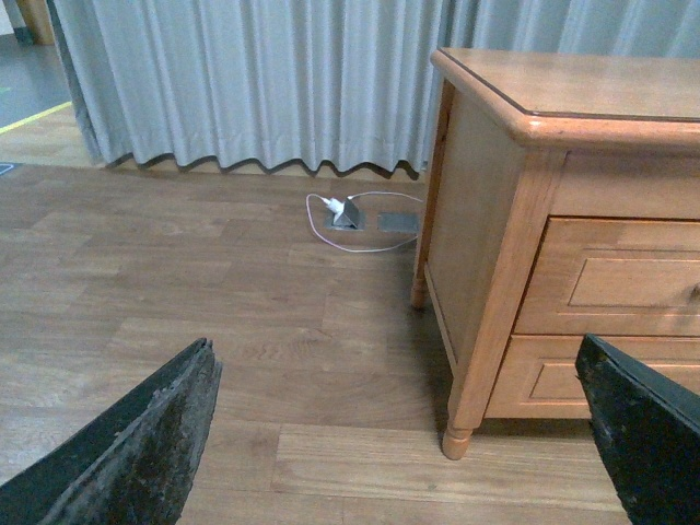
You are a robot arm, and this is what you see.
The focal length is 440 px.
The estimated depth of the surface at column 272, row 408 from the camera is 73.3 centimeters.
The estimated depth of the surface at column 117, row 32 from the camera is 126.0 centimeters.
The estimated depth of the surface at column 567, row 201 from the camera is 40.1 centimeters.
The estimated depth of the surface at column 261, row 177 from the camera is 152.3 centimeters.
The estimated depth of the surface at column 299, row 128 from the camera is 144.7 centimeters.
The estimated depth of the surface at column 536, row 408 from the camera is 57.0 centimeters.
